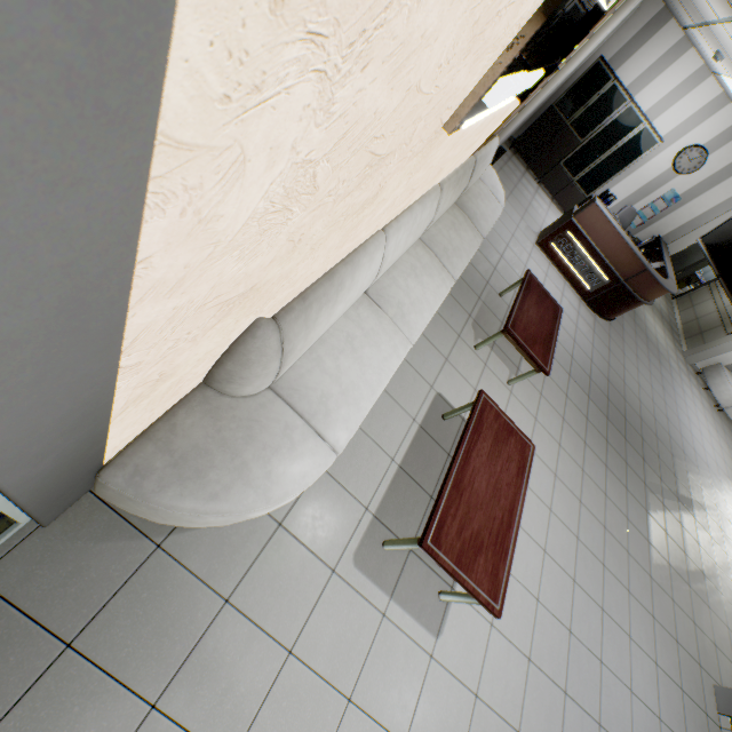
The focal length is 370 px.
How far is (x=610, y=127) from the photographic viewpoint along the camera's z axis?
7.89 m

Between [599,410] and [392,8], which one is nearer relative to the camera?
[392,8]

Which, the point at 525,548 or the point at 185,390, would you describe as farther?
the point at 525,548

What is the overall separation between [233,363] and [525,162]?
388 inches

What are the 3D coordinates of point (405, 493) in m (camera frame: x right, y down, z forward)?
(0.34, 1.08, 3.11)

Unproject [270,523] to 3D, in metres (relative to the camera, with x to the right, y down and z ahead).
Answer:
(-0.63, 1.03, 2.40)

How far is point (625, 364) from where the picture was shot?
7.46 metres

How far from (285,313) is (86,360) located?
1111 millimetres

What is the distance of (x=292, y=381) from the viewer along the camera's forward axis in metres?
2.20

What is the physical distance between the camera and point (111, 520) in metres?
1.96

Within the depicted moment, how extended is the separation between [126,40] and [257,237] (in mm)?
708

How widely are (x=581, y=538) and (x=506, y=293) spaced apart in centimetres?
334

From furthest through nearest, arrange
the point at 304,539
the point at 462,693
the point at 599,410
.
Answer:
the point at 599,410 → the point at 462,693 → the point at 304,539

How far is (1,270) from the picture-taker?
0.37 meters

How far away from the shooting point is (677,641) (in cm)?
452

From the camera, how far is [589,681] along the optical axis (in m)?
3.43

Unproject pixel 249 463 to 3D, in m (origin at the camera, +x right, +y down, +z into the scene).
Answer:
(-0.58, 0.49, 1.84)

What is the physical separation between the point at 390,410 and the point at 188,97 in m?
3.08

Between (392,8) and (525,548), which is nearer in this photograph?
(392,8)

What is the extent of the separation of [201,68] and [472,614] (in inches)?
144

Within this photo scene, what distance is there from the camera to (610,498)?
4.98 meters

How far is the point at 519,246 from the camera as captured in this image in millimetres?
6812

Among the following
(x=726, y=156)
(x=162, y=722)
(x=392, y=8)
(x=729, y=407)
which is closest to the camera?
(x=392, y=8)
